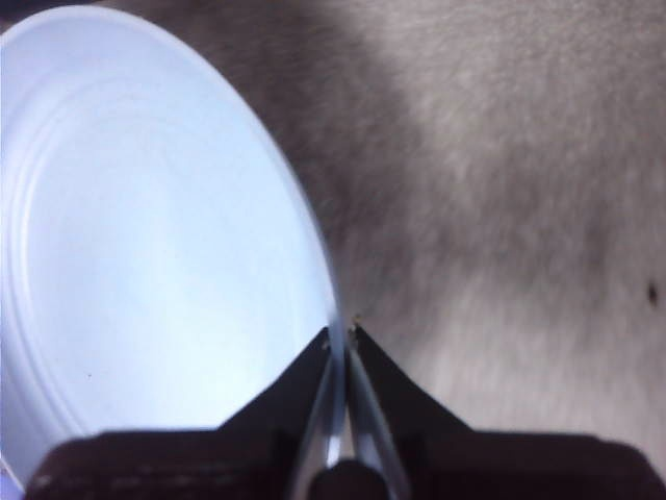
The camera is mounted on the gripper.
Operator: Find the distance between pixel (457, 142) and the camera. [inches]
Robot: 5.8 inches.
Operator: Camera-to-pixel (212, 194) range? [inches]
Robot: 6.2 inches.
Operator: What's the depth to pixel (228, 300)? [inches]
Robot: 6.5 inches.
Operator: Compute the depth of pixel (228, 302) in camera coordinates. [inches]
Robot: 6.5 inches.
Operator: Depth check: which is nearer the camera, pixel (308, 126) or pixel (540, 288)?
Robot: Pixel (540, 288).
